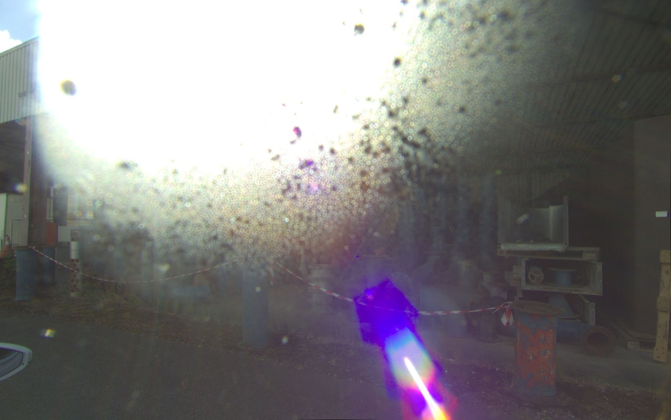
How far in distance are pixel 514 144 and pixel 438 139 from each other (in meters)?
2.93

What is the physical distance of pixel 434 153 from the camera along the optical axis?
46.6ft

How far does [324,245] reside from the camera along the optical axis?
37.5 ft

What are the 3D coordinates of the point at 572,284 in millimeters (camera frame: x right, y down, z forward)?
(3142, 873, 4559)

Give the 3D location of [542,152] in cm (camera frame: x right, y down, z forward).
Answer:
(810, -242, 1344)

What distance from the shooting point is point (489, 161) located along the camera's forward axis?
15.5 metres

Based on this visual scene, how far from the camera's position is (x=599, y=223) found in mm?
6109

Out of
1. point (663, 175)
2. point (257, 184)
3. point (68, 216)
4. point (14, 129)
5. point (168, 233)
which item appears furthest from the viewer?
point (257, 184)

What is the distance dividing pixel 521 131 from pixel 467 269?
784 centimetres

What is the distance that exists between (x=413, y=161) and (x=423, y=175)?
9.22ft

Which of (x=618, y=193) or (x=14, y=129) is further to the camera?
(x=14, y=129)

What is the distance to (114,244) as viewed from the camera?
858cm

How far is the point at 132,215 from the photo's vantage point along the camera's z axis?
11.3 m

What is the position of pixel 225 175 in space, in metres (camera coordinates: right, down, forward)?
(-6.88, -2.42, 21.30)

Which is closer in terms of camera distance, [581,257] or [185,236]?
[581,257]

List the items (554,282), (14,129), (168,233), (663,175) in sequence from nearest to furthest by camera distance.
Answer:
(663,175), (554,282), (168,233), (14,129)

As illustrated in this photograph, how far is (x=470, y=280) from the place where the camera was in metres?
6.30

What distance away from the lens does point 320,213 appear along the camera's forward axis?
20.9 m

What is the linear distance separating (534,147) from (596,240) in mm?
8396

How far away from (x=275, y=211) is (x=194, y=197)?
1088 centimetres

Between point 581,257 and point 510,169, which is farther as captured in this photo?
point 510,169

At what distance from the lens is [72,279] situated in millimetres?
6991

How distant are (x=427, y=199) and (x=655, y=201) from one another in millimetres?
4028
